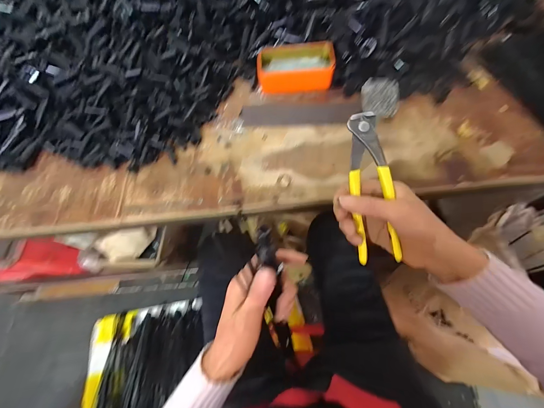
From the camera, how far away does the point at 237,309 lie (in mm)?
250

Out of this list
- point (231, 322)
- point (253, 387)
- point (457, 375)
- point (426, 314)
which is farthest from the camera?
point (457, 375)

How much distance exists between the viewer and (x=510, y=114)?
1.439ft

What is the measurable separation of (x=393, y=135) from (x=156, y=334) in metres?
1.055

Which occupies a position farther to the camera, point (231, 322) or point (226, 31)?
point (226, 31)

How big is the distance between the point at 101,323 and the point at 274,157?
1.057 m

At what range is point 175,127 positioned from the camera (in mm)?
455

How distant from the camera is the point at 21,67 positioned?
471 mm

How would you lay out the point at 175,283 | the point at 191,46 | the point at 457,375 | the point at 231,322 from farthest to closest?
the point at 175,283
the point at 457,375
the point at 191,46
the point at 231,322

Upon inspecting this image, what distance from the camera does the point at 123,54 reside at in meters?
0.456

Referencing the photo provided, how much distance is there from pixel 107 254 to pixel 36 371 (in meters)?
0.628

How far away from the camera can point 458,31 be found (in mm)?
506

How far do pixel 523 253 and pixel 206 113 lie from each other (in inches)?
32.26

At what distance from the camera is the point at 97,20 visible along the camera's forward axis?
496 mm

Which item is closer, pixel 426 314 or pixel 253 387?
pixel 253 387

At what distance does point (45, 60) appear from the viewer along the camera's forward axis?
470 mm

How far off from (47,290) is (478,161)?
1.594 meters

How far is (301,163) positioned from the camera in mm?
440

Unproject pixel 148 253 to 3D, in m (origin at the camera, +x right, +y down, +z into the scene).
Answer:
(-0.468, 0.189, 0.935)

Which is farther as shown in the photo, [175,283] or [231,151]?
[175,283]

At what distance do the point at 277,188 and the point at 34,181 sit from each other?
44.4 cm

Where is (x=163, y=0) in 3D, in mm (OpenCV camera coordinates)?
(-221, -416, 504)

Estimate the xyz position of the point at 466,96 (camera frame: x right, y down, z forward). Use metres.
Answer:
(0.365, -0.202, 0.461)
